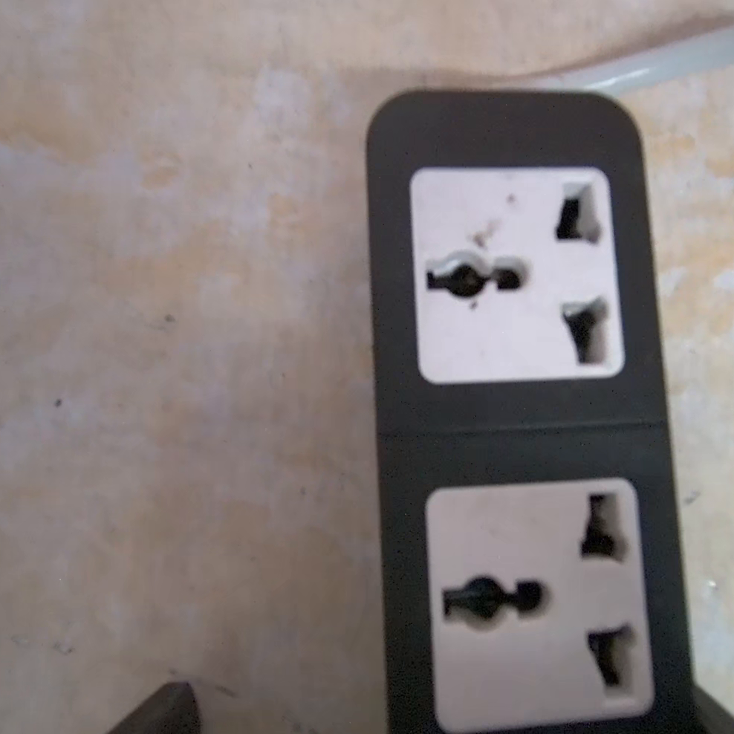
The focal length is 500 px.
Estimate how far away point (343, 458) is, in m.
0.109
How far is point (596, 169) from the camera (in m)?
0.088
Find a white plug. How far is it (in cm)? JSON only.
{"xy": [513, 231], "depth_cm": 8.6}
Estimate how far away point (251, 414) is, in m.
0.108
